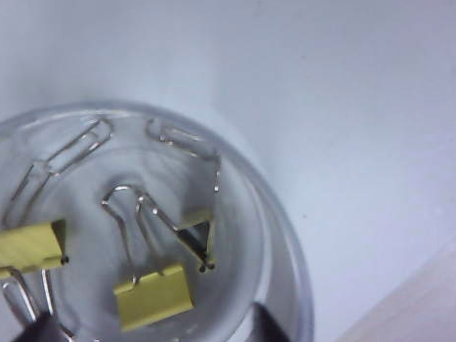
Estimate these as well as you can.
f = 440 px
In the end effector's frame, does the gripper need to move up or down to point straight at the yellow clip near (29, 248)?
Down

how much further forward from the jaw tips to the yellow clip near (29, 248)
4.9cm

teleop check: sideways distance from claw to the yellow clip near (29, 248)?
Left 4.8cm

